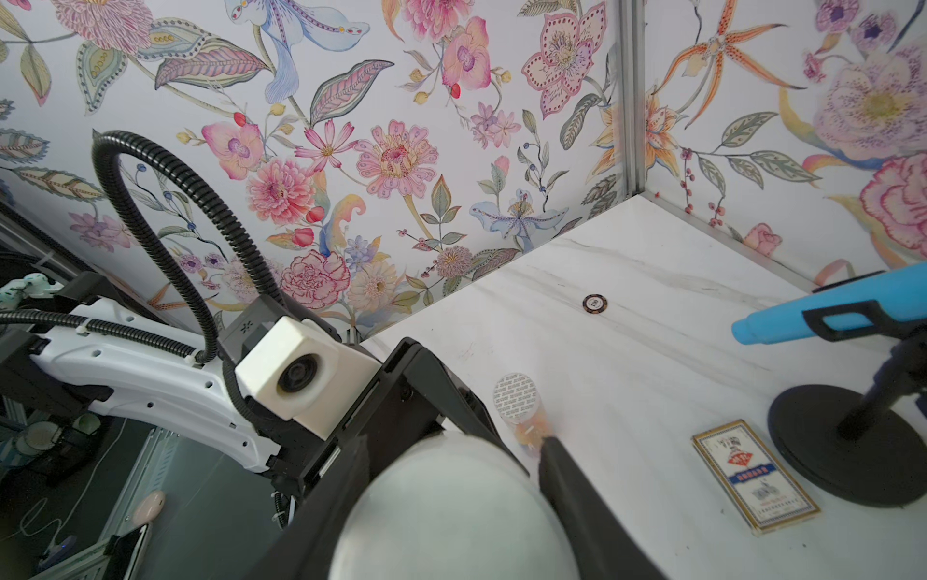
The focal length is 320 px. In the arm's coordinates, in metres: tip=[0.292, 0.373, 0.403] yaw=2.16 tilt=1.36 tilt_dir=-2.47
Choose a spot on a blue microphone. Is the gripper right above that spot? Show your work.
Blue microphone: pixel (787, 315)
Spot straight below the gripper: below the picture
Offset right in the picture ≈ 0.240 m
Offset up in the picture ≈ 0.165 m
Picture right, in the arm's axes = (cos(yaw), sin(yaw)) = (cos(2.16), sin(2.16)) = (-0.556, 0.831)
Picture up, in the arm's axes = (-sin(yaw), cos(yaw)) = (-0.831, -0.556)
Move = offset right · picture right + offset up · picture up = 0.240 · (-0.556, 0.831) + 0.165 · (-0.831, -0.556) = (-0.271, 0.108) m
Goal = tip + move = (0.292, 0.373) + (-0.271, 0.108) = (0.021, 0.481) m
Distance to move = √((-0.271)² + 0.108²) = 0.292 m
Lined up (within 0.02 m)? 0.292 ≥ 0.02, so no
